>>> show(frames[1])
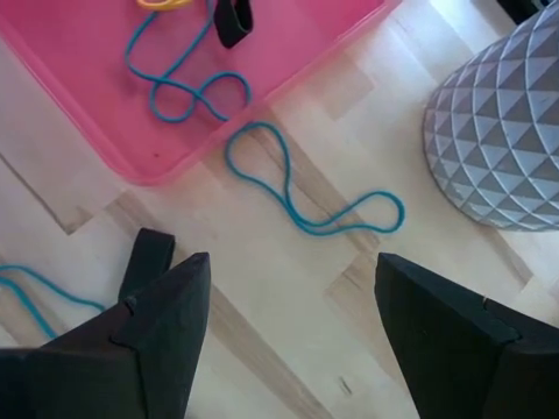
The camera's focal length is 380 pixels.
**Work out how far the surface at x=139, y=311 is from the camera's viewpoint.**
approx. 6.8 centimeters

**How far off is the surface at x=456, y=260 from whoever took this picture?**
approx. 27.3 centimeters

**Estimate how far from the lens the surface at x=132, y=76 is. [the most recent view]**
approx. 23.5 centimeters

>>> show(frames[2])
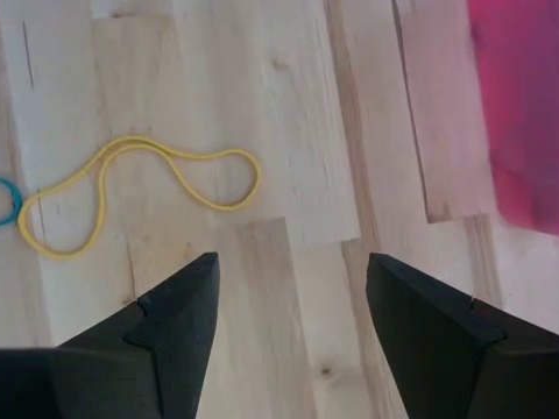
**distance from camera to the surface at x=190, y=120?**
approx. 21.2 centimeters

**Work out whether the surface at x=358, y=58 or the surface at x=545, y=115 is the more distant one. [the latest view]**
the surface at x=358, y=58

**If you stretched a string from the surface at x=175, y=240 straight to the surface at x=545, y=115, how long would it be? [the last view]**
approx. 20.8 centimeters

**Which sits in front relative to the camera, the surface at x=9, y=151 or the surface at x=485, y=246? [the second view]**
the surface at x=9, y=151

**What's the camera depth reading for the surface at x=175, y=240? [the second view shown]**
approx. 20.9 centimeters

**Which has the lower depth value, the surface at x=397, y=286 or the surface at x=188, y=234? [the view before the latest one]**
the surface at x=397, y=286

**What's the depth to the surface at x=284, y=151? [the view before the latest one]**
approx. 25.4 centimeters

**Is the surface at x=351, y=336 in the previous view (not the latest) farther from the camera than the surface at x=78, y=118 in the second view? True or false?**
true

